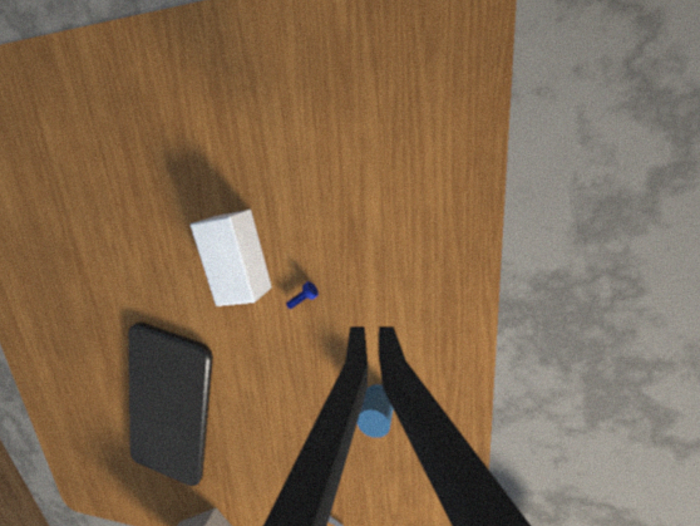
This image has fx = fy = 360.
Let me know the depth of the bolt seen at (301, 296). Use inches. 9.1 inches
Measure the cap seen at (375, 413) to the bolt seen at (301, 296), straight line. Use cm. 8.6 centimeters
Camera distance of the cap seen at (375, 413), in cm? 22.5 centimeters
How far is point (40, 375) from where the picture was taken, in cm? 33.4 centimeters
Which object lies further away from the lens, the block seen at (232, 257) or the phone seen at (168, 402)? the phone
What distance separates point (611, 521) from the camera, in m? 0.241 meters
